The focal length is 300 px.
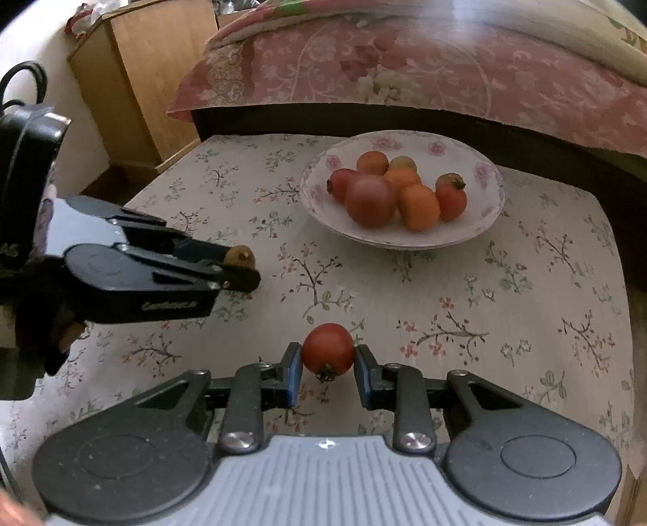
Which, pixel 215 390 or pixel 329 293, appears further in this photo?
pixel 329 293

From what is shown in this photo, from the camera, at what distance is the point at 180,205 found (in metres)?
0.32

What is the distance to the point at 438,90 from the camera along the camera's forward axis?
0.26 metres

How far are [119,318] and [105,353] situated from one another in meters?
0.15

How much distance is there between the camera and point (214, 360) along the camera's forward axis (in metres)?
0.20

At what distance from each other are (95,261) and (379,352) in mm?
167

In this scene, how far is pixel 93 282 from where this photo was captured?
96mm

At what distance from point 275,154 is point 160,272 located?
11.04 inches

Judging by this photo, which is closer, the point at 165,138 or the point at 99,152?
the point at 165,138

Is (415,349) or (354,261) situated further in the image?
(354,261)

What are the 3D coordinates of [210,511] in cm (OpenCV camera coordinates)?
(-1.9, 3.8, 3.6)

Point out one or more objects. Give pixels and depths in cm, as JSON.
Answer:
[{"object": "plate", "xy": [485, 227], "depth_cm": 18.9}, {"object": "brown fruit", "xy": [242, 256], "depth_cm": 22.1}, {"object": "red tomato", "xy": [328, 349], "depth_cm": 13.4}, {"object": "wooden cabinet", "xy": [154, 81], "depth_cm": 59.5}]

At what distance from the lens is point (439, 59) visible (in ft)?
0.79

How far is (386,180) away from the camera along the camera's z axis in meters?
0.22

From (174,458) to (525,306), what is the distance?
8.59 inches

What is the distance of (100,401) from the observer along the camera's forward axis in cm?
17.7

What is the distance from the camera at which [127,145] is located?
0.77 meters

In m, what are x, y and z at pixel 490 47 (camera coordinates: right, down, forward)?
(0.171, -0.241, 0.206)
